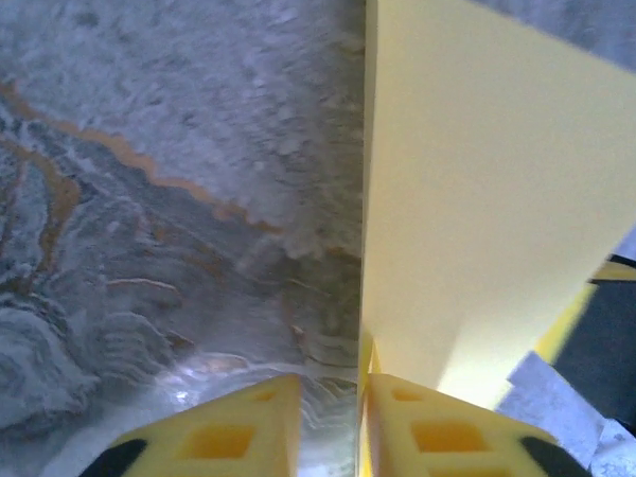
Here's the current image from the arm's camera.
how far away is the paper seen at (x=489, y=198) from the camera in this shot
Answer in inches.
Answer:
5.7 in
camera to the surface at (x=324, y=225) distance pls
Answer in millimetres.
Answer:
113 mm
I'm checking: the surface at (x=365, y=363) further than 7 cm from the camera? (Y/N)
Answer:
Y
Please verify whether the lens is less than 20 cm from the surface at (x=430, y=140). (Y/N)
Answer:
Y
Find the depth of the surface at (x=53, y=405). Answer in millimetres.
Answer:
80 mm
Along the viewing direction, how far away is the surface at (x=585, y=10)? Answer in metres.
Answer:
0.179 m
